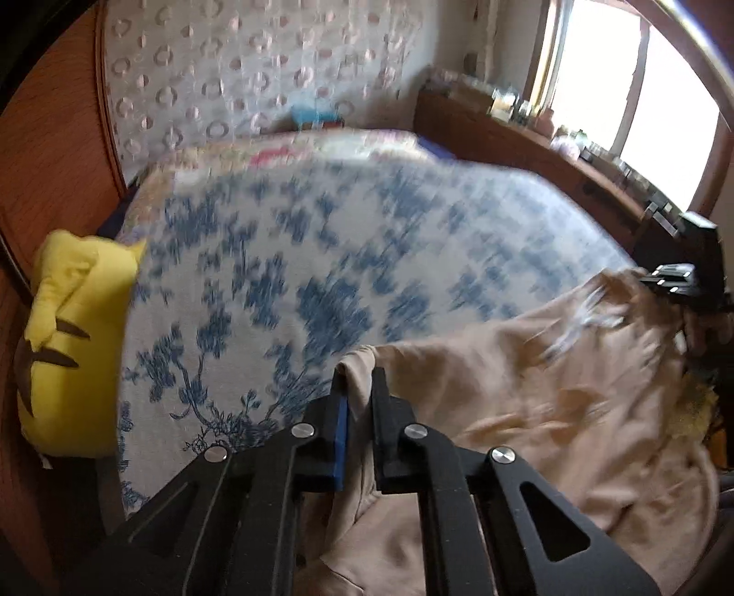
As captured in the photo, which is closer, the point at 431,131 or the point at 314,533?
the point at 314,533

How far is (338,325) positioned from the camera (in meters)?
0.173

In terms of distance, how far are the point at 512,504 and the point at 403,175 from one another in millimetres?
361

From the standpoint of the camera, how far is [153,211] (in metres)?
0.606

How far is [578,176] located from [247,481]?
1596mm

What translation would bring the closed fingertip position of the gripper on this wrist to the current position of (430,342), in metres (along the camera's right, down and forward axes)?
(0.039, -0.016, 0.022)

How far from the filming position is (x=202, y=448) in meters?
0.116

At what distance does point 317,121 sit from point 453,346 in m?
1.877

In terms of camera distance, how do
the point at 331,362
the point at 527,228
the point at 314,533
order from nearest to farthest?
the point at 314,533 < the point at 331,362 < the point at 527,228

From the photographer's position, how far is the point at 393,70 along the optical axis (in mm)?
1507

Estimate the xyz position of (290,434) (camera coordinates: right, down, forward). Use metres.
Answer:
(-0.020, 0.036, 0.073)

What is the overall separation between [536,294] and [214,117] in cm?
199.1

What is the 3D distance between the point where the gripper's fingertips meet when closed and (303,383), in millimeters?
34

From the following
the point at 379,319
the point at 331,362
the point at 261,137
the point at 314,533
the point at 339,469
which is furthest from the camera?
the point at 261,137

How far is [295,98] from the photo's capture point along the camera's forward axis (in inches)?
58.40

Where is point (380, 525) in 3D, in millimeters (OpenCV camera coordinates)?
(9, 99, 102)

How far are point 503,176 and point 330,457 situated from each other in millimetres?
520

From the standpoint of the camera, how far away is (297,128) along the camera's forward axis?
155.6cm

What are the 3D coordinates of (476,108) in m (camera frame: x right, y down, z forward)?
(0.748, -1.278, 1.363)

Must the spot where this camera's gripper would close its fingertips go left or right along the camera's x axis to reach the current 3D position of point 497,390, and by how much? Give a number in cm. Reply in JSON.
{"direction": "right", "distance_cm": 8.4}

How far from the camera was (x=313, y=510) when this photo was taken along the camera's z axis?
0.104 meters

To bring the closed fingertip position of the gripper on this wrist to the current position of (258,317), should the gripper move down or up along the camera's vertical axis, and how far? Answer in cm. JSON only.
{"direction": "up", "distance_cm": 2.9}

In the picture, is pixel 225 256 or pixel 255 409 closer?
pixel 255 409

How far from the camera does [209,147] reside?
3.344 feet

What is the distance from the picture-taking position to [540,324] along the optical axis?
0.625ft

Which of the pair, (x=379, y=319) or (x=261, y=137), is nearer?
(x=379, y=319)

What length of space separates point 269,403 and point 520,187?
492 mm
